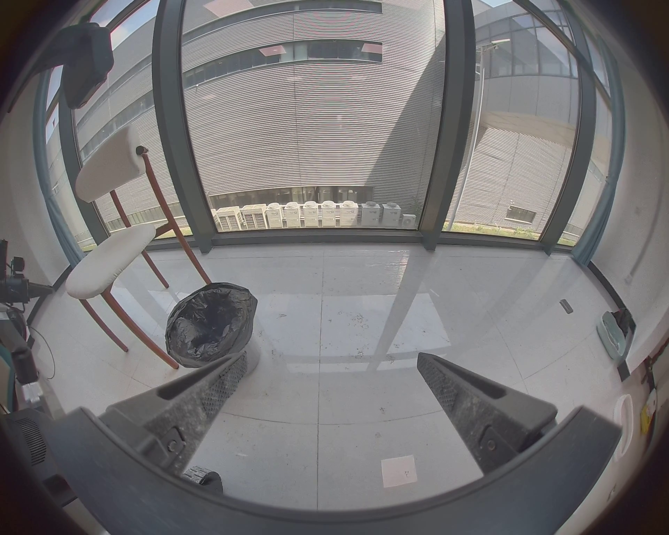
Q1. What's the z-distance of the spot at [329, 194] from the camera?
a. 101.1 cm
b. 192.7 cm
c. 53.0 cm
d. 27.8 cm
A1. a

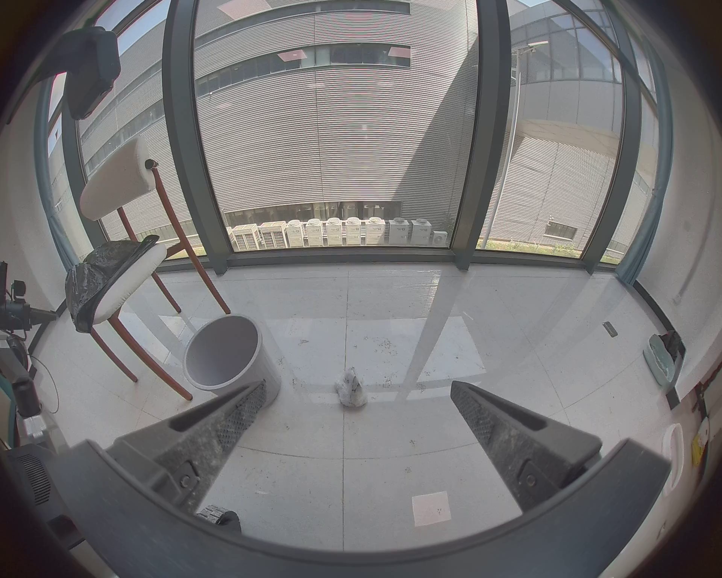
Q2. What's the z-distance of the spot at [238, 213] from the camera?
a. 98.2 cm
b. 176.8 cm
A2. a

